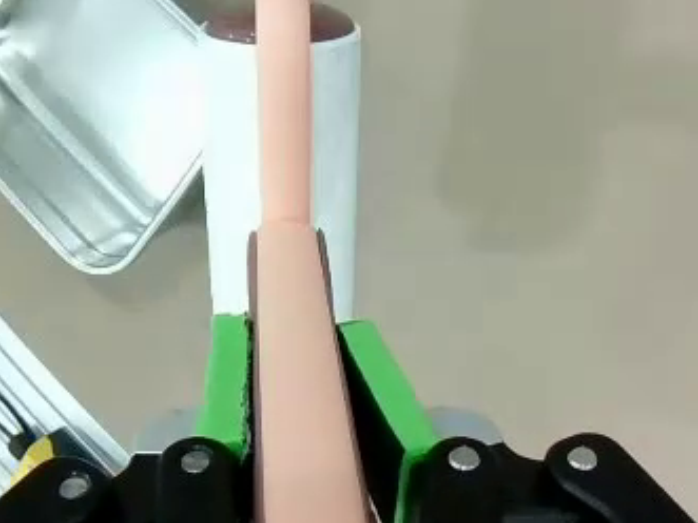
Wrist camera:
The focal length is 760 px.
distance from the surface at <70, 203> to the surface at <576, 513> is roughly 30.7 cm
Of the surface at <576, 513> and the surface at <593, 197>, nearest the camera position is the surface at <576, 513>.
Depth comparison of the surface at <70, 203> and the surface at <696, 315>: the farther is the surface at <70, 203>.
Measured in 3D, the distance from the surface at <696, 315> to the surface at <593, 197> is 7.0 cm.
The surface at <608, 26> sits 28.7 cm from the camera.
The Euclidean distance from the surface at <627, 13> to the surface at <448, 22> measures 7.5 cm.
